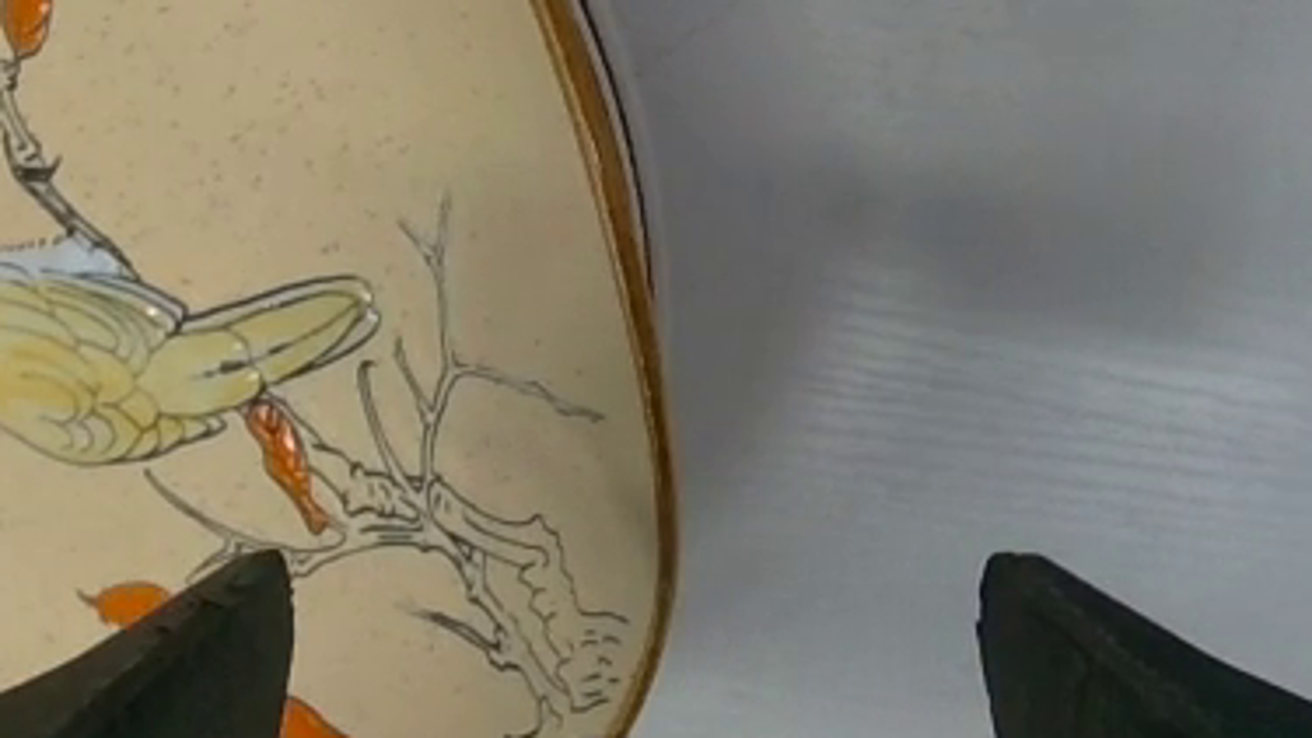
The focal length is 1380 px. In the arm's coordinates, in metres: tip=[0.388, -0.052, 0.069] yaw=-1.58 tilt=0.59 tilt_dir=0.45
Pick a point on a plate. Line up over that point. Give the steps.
Plate: at (75, 173)
Spot straight below the gripper: (684, 505)
Offset right in the image ≈ -0.099 m
Offset up in the image ≈ 0.033 m
Image right, in the arm's axes = (cos(yaw), sin(yaw)) = (cos(-1.58), sin(-1.58)) = (-0.009, -1.000)
Image up, in the arm's axes = (-sin(yaw), cos(yaw)) = (1.000, -0.009)
Move = offset right · image right + offset up · image up = -0.099 · (-0.009, -1.000) + 0.033 · (1.000, -0.009) = (0.034, 0.099) m
Goal = tip + move = (0.388, -0.052) + (0.034, 0.099) = (0.422, 0.047) m
Length of the move = √(0.034² + 0.099²) = 0.105 m
Lined up before moving (within 0.02 m)? 0.105 ≥ 0.02, so no
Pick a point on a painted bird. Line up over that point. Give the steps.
Painted bird: at (82, 362)
Spot straight below the gripper: (684, 505)
Offset right in the image ≈ -0.104 m
Offset up in the image ≈ 0.003 m
Image right, in the arm's axes = (cos(yaw), sin(yaw)) = (cos(-1.58), sin(-1.58)) = (-0.009, -1.000)
Image up, in the arm's axes = (-sin(yaw), cos(yaw)) = (1.000, -0.009)
Move = offset right · image right + offset up · image up = -0.104 · (-0.009, -1.000) + 0.003 · (1.000, -0.009) = (0.004, 0.104) m
Goal = tip + move = (0.388, -0.052) + (0.004, 0.104) = (0.392, 0.052) m
Length of the move = √(0.004² + 0.104²) = 0.104 m
Lined up before moving (within 0.02 m)? 0.104 ≥ 0.02, so no
